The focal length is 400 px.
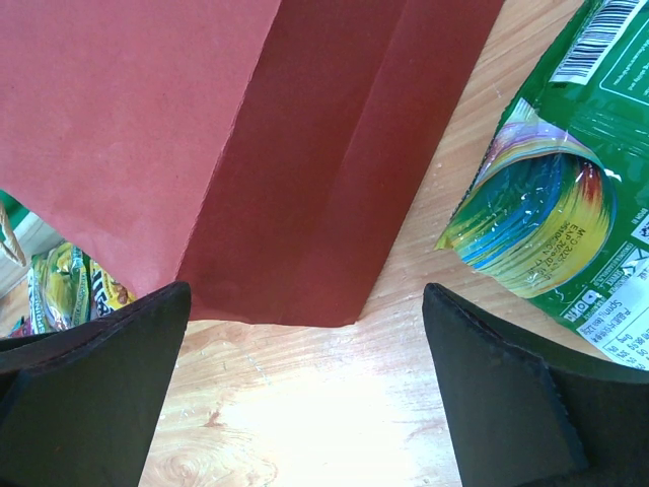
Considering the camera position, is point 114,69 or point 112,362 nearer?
point 112,362

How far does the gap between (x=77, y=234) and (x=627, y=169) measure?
0.21 meters

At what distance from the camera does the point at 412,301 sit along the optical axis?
0.21 meters

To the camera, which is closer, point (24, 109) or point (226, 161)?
point (226, 161)

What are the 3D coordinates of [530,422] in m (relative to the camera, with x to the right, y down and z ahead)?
(0.040, 0.034, 0.074)

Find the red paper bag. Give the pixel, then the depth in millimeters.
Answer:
(254, 122), 138 millimeters

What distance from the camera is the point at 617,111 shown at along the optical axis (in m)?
0.13

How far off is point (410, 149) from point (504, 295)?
0.271ft

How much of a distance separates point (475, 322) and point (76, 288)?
43.8 centimetres

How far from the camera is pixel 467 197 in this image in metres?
0.17

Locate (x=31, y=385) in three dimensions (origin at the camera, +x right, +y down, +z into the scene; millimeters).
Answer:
(-51, 25, 68)

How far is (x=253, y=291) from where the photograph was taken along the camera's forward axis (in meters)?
0.18

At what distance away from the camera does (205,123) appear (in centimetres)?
13.6

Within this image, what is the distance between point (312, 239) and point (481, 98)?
10.7 centimetres

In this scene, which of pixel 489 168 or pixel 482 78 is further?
pixel 482 78

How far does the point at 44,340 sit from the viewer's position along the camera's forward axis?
0.09m

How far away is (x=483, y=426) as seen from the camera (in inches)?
3.75

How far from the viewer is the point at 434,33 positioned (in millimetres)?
172

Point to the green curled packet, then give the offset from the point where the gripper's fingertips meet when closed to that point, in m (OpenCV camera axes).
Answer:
(548,203), offset (0.089, -0.033, -0.007)
